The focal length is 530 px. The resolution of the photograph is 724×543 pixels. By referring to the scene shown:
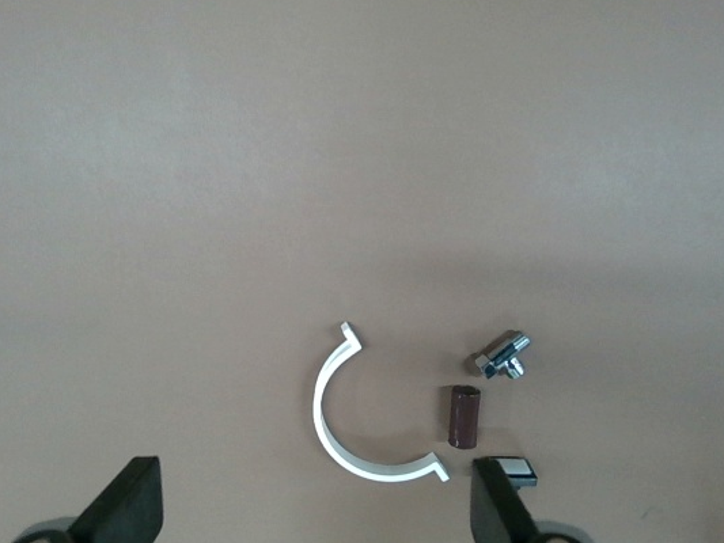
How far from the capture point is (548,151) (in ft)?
1.757

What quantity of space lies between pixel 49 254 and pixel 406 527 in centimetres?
48.0

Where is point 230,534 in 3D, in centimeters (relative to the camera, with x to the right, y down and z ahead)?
(-14.7, 29.3, 57.0)

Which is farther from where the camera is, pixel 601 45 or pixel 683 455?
pixel 683 455

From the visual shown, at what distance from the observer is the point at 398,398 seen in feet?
1.839

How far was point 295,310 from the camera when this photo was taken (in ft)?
1.779

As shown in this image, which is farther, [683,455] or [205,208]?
[683,455]

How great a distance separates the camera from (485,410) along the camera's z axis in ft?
1.863

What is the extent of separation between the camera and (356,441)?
0.565 meters

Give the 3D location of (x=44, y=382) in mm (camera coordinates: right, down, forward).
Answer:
(-334, 116, 537)

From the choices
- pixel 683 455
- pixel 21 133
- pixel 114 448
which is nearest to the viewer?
pixel 21 133

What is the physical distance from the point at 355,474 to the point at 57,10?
551mm

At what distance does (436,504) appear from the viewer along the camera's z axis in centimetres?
57.9

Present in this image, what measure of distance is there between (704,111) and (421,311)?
347mm

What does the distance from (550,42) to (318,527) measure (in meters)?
0.562

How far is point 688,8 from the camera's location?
20.70 inches

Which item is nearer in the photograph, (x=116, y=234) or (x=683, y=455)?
(x=116, y=234)

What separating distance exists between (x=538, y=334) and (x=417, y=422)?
16.0cm

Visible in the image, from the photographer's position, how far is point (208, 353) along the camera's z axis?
54.3 centimetres

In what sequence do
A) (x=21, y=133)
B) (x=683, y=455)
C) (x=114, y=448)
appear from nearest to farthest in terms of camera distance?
(x=21, y=133) < (x=114, y=448) < (x=683, y=455)

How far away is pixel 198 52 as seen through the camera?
1.655ft

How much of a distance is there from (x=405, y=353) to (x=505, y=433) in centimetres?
14.5

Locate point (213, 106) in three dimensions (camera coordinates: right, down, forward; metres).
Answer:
(-0.144, -0.160, 0.512)
